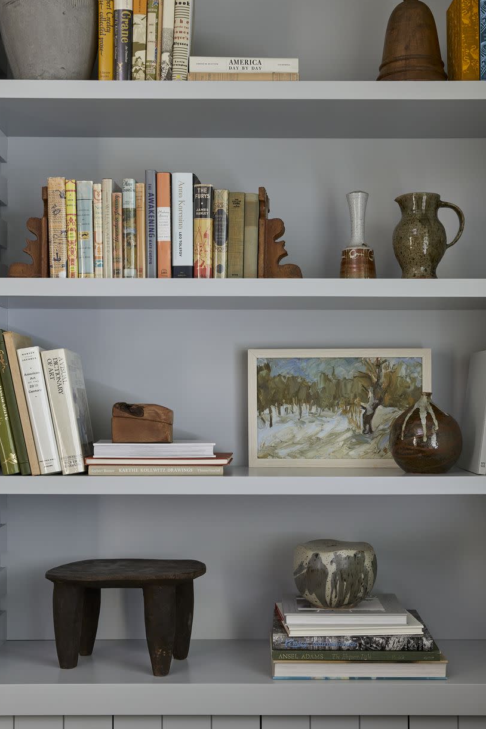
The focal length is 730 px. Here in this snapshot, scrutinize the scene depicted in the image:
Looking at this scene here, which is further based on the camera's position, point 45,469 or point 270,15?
point 270,15

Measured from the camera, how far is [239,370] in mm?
1821

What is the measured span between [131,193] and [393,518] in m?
1.00

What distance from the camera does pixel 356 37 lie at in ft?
6.00

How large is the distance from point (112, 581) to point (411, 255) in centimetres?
96

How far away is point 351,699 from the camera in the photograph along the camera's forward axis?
1.49 meters

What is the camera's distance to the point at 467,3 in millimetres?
1578

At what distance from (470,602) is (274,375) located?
739mm

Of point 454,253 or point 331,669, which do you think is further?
point 454,253

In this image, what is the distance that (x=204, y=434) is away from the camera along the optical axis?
1818 millimetres

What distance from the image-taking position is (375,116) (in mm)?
1648

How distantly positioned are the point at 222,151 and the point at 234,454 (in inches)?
30.1

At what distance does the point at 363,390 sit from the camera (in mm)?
1789

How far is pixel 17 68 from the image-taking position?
1.62 metres

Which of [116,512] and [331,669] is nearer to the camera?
[331,669]

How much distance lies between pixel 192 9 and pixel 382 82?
45cm

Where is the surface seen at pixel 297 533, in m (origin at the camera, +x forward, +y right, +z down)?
(1.81, 0.14, 0.42)

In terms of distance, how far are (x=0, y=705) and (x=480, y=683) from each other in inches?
38.9

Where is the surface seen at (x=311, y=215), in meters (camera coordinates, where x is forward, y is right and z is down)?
(1.83, 0.17, -0.38)

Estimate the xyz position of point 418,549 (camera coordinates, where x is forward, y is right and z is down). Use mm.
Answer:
(1801, 435, 460)

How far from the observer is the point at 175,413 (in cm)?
182
